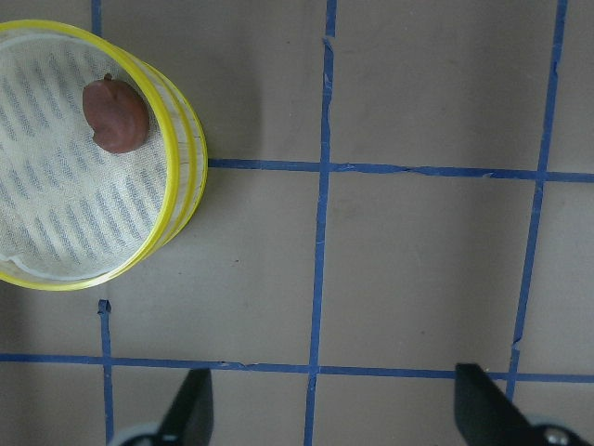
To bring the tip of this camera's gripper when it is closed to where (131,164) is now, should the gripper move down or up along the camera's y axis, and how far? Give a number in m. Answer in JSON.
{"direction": "up", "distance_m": 0.109}

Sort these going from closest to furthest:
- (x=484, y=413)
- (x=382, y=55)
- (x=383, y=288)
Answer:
(x=484, y=413)
(x=382, y=55)
(x=383, y=288)

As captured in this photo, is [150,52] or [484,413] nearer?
[484,413]

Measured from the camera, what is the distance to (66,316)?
1.646ft

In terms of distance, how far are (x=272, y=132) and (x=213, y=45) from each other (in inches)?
4.20

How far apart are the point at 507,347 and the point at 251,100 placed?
40.5 cm

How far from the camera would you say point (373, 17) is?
0.442m

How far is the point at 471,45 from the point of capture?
1.462ft

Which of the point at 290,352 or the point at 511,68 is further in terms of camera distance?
the point at 290,352

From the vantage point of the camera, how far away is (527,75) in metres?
0.450

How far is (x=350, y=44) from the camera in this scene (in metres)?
0.447

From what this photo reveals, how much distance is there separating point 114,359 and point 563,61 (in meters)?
0.597

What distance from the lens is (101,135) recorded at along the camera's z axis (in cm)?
34.7

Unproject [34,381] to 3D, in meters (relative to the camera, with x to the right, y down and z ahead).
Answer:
(-0.318, 0.190, 0.517)

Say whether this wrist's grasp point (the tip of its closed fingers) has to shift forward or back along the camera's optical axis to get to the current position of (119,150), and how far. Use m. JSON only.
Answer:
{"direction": "forward", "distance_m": 0.201}

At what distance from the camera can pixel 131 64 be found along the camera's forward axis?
1.109ft

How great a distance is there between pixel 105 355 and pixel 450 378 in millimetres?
409

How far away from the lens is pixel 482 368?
50.8 centimetres

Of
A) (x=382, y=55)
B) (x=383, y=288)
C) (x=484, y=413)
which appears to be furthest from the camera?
(x=383, y=288)

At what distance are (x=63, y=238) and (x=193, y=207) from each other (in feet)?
0.404

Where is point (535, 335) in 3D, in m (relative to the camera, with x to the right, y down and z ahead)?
(0.274, 0.131, 0.500)

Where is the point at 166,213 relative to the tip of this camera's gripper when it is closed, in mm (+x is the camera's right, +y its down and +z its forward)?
(-120, -66, 195)

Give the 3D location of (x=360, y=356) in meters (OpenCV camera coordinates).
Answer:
(0.072, 0.156, 0.507)

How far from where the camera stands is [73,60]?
0.369 m

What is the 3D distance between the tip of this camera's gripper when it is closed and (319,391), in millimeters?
383

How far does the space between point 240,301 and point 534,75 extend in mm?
400

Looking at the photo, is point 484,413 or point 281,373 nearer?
point 484,413
